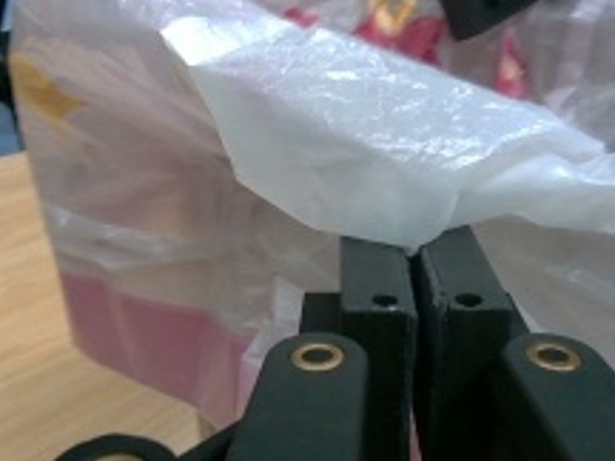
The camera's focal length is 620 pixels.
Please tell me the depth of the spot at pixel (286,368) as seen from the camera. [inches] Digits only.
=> 2.8
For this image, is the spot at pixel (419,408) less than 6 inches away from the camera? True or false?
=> True.
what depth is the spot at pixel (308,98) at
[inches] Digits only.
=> 4.4
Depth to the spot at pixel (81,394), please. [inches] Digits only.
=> 14.7
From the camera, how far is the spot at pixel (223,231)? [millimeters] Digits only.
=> 163
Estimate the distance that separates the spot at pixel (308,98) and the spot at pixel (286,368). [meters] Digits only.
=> 0.058
